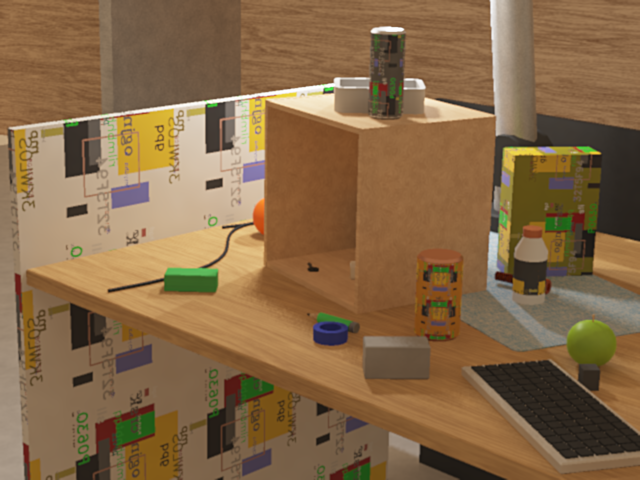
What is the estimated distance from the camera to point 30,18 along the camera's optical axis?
6.591 m

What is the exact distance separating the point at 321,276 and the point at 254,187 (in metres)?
0.437

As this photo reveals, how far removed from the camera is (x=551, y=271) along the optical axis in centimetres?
210.4

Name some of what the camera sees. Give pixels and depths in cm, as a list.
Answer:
- block (589, 376): 162.3 cm

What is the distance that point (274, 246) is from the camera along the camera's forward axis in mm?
2132

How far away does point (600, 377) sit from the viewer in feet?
5.500

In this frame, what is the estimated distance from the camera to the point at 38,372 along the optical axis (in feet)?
7.084

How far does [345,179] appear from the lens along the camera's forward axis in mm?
2176

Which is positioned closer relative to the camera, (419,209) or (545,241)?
(419,209)

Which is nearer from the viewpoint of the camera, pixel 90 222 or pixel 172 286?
pixel 172 286

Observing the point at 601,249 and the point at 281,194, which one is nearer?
the point at 281,194

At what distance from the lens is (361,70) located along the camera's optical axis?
5.689 meters

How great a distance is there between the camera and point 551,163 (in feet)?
6.734

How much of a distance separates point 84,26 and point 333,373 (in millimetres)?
5068

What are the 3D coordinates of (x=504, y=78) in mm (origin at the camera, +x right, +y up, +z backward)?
(341, 298, -2322)

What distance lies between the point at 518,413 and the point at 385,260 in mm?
449

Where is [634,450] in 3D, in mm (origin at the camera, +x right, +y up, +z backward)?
(356, -238, -1421)

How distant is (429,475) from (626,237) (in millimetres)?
804
